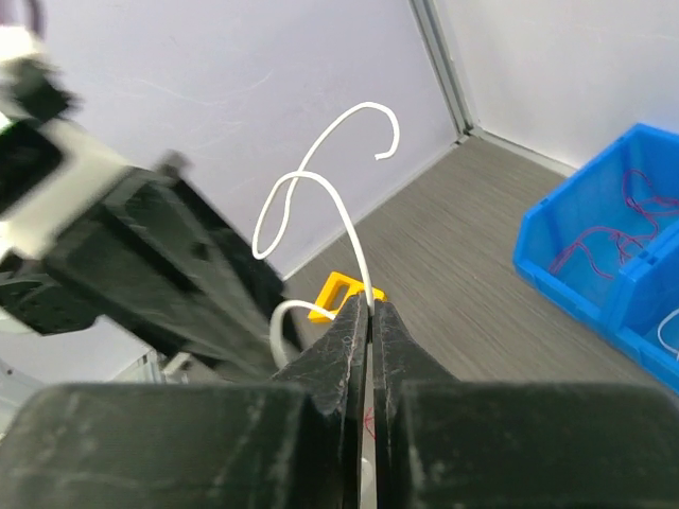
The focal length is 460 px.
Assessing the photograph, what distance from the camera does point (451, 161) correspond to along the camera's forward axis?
0.877 meters

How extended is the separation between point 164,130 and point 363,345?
735mm

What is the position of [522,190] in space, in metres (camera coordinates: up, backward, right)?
(0.107, -0.740, 0.305)

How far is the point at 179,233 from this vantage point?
206 millimetres

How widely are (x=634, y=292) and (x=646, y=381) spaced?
11.0 cm

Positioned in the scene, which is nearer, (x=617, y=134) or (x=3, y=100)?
(x=3, y=100)

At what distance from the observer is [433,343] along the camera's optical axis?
0.634 m

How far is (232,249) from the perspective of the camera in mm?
237

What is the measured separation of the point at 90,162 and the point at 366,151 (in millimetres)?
736

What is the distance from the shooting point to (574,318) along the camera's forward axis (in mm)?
555

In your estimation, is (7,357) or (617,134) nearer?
(617,134)

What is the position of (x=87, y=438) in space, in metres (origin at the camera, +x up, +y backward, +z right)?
(-0.013, -0.033, -0.017)

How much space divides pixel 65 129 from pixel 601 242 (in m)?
0.615

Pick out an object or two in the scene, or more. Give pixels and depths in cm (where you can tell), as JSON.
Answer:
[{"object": "small yellow block", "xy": [347, 290]}, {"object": "bin", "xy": [574, 228], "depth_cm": 59.3}]

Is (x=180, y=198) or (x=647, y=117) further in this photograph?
(x=647, y=117)

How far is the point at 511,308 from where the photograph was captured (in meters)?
0.610

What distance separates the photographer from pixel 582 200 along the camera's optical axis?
0.575 m

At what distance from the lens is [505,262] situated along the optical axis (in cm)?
66.4
